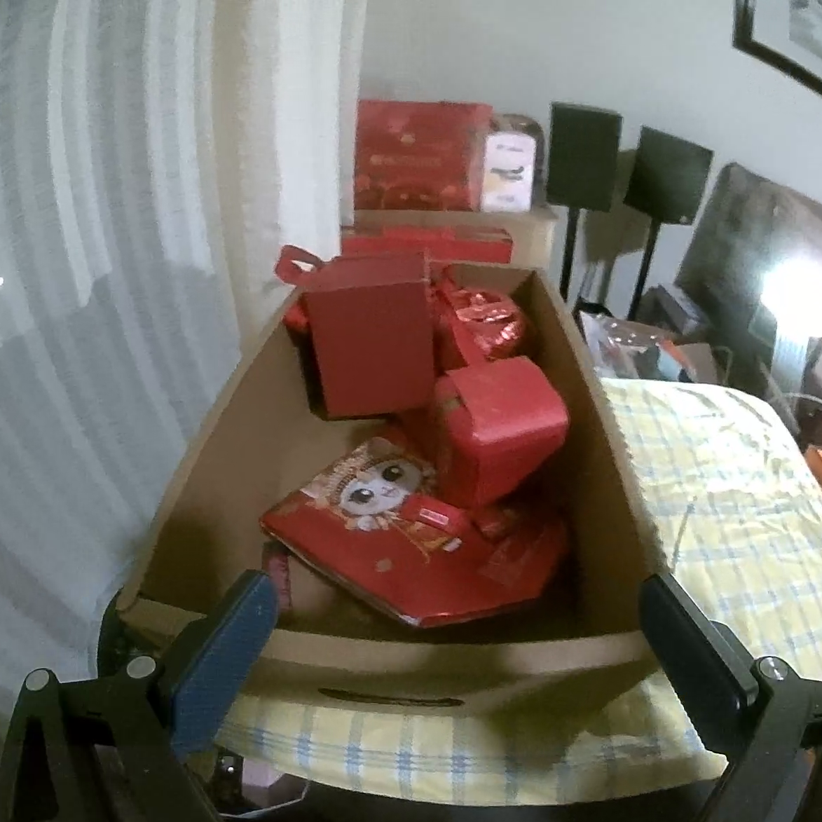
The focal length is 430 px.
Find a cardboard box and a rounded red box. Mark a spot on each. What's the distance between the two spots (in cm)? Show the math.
Cardboard box: pixel (615, 449), depth ~ 22.2 cm
Rounded red box: pixel (503, 421), depth ~ 23.9 cm
Difference across the image ~ 6.2 cm
Depth difference = 23.9 - 22.2 = 1.7 cm
Distance = sqrt(difference across the image**2 + depth difference**2) = sqrt(6.2**2 + 1.7**2) = 6.4 cm
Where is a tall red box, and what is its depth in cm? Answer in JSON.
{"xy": [370, 337], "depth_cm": 32.9}
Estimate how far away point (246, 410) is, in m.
0.260
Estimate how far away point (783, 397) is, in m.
0.592
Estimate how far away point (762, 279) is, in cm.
80.7
